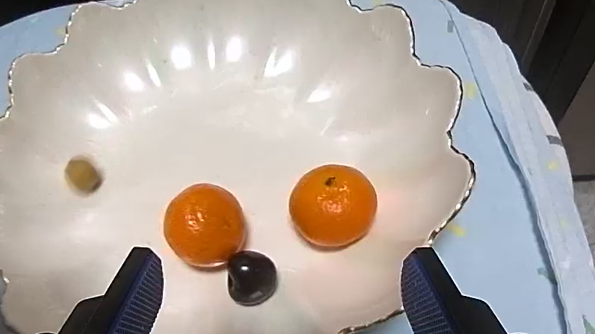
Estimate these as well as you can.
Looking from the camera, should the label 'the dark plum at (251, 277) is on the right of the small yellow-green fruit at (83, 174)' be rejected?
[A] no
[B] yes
[A] no
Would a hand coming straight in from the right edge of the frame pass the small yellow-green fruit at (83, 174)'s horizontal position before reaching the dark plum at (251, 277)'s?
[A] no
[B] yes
[A] no
